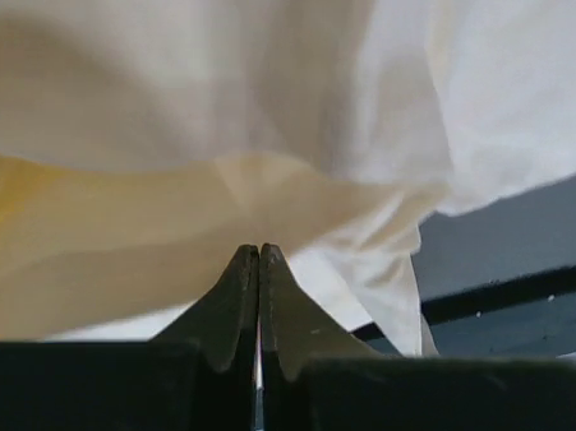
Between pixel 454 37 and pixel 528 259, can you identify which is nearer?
pixel 454 37

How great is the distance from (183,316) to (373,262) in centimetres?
13.3

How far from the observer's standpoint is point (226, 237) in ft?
0.61

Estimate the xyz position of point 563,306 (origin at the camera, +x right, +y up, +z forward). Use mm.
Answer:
(197, -65, 371)

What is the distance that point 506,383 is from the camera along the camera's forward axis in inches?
1.33

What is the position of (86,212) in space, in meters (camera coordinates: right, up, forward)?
(-0.072, 0.001, 0.173)

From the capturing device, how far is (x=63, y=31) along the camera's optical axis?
0.418 ft

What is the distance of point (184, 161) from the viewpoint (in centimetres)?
17.2

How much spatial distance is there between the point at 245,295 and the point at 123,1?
83mm

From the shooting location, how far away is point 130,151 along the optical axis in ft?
0.53

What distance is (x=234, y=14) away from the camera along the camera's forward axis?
0.14 metres

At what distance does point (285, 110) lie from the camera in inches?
6.53

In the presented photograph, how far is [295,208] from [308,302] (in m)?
0.09

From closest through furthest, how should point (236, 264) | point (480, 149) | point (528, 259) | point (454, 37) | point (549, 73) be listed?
point (236, 264), point (454, 37), point (549, 73), point (480, 149), point (528, 259)

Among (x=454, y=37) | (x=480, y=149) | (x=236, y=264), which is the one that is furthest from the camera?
(x=480, y=149)

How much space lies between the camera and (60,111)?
0.479ft

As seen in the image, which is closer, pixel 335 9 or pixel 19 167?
pixel 335 9

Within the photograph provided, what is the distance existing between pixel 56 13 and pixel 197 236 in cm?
9.0

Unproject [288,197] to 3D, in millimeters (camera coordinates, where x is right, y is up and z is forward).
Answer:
(0, 7, 187)

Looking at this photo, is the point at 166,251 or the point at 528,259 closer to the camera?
the point at 166,251

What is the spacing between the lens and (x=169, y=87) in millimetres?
149

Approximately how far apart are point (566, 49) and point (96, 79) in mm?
157

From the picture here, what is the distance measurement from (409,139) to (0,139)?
0.13m
